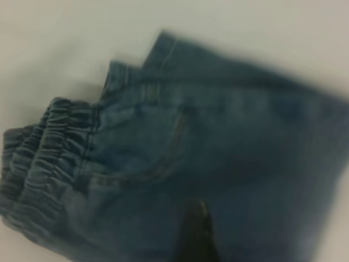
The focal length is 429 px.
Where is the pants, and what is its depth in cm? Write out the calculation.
Position in the image: (210, 159)
Edges: (41, 119), (321, 227)
Size in pixels = √((321 − 41)² + (227 − 119)²) = 300 px
Actual size ≈ 27.6 cm
Depth = focal length × actual size ÷ size in pixels = 429 × 27.6 ÷ 300 = 39.5 cm
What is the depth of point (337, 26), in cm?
39.5
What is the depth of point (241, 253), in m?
0.388
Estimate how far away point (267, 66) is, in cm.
40.5
